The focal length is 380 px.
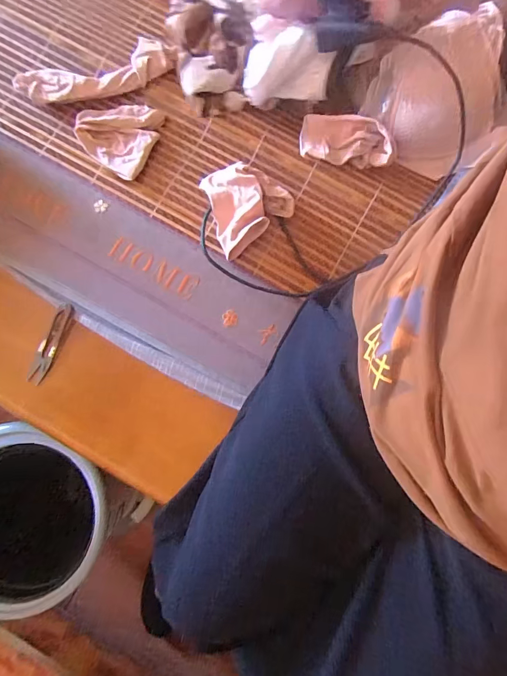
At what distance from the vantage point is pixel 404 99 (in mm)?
473

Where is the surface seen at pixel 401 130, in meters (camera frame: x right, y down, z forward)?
(0.193, -0.271, 0.497)

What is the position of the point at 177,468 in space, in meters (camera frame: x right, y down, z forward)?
(-0.091, 0.157, 0.457)

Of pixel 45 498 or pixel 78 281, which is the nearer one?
pixel 78 281

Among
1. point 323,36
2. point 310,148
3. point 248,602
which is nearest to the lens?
point 248,602

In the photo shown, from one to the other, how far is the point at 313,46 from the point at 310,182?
0.499ft

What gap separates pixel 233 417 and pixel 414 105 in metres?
0.45

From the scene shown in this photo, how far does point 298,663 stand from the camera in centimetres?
38.7

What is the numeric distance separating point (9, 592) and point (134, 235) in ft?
1.92

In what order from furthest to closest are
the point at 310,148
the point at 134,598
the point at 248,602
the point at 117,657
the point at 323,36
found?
the point at 134,598 > the point at 117,657 > the point at 310,148 > the point at 323,36 > the point at 248,602

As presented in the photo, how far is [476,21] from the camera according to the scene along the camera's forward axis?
1.444ft

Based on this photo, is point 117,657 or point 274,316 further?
point 117,657

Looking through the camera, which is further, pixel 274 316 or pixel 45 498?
pixel 45 498

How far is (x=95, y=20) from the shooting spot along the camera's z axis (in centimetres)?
56.8

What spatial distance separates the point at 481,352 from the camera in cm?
22.4

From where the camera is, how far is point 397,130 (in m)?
0.50

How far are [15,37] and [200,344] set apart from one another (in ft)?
1.78

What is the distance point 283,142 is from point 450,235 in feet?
1.20

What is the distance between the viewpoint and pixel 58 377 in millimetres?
474

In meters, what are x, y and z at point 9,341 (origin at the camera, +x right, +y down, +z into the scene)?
(-0.323, 0.005, 0.504)

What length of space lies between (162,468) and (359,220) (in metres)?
0.42

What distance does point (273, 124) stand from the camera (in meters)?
0.54

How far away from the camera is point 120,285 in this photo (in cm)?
49.7
